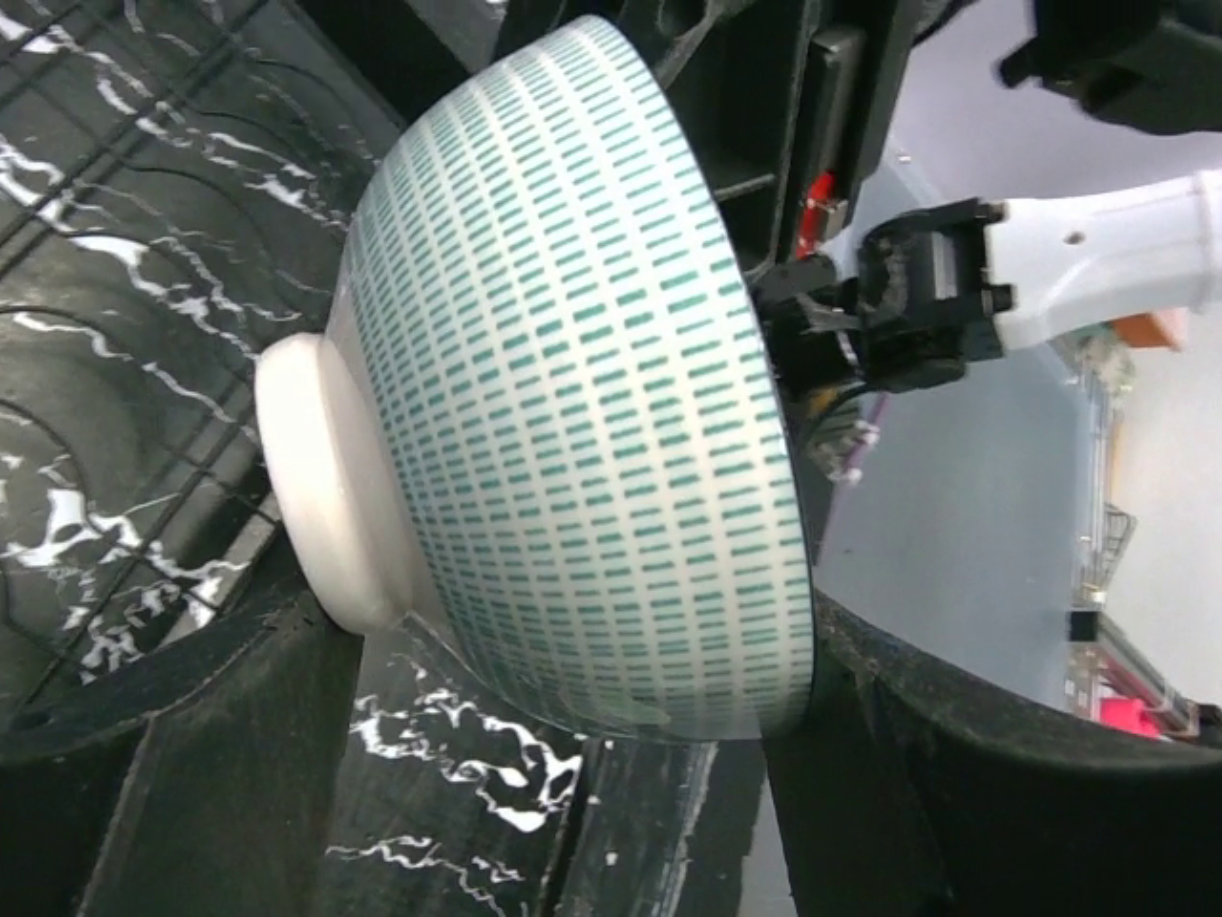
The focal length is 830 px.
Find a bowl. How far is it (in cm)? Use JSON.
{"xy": [524, 421], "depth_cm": 8.7}
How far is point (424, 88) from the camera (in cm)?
33.7
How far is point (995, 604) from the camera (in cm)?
68.5
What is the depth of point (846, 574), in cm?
55.2
